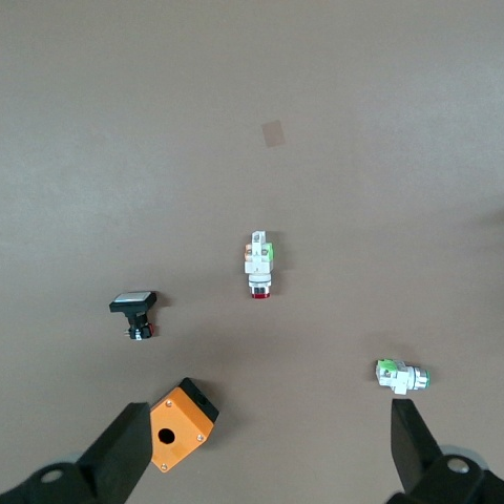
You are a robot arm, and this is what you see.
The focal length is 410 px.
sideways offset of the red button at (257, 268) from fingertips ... Left by 4.0 cm
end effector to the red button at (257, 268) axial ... 32.7 cm
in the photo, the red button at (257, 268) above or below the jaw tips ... Above
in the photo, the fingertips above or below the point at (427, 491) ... Above
